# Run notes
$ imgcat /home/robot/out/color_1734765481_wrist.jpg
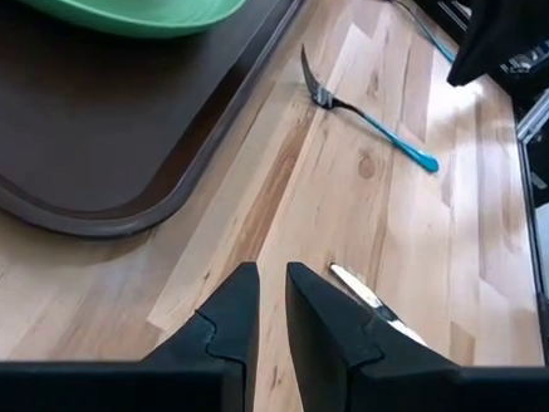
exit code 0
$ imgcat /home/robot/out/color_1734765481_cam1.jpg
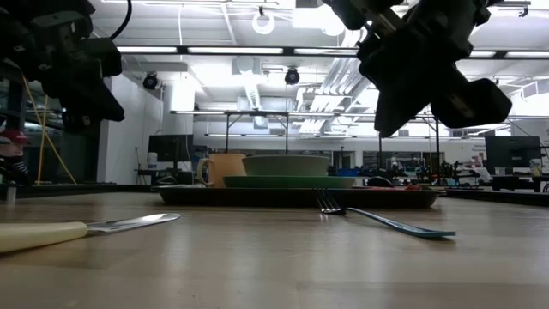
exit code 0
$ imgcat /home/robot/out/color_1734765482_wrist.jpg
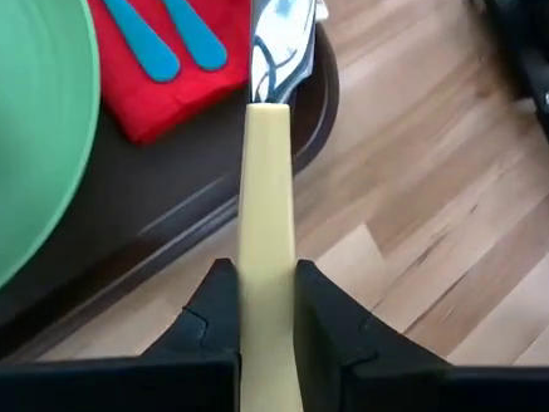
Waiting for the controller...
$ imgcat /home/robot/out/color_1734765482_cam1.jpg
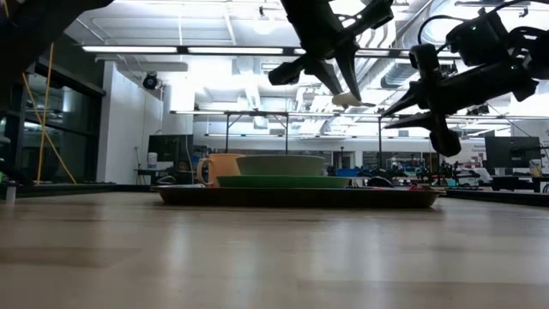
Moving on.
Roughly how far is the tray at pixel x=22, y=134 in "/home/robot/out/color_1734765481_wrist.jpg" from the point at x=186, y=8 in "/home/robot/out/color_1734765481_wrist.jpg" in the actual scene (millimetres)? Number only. 158
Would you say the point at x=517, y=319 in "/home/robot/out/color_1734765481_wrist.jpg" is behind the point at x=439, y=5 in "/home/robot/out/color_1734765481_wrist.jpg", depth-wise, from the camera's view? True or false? false
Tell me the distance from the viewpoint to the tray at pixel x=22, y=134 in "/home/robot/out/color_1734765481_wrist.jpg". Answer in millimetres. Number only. 199
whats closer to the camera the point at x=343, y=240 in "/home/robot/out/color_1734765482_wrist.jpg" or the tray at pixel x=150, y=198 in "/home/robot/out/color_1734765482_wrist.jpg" tray at pixel x=150, y=198 in "/home/robot/out/color_1734765482_wrist.jpg"
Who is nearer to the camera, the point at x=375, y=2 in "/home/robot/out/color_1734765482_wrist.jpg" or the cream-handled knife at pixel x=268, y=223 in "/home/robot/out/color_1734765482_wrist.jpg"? cream-handled knife at pixel x=268, y=223 in "/home/robot/out/color_1734765482_wrist.jpg"
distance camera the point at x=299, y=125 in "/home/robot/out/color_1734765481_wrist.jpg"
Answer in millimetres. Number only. 343
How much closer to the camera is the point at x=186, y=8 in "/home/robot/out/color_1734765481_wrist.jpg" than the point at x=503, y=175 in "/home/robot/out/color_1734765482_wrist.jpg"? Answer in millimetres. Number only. 70
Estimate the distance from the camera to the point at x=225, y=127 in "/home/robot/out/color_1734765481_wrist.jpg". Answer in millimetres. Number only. 267
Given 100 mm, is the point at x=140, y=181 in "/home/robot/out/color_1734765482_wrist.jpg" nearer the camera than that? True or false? false
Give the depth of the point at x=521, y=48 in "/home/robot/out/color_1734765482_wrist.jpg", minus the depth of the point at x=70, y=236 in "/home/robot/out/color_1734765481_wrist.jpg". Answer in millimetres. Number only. 170
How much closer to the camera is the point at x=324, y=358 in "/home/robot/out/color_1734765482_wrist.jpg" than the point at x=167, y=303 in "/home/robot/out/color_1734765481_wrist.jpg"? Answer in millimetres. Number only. 135
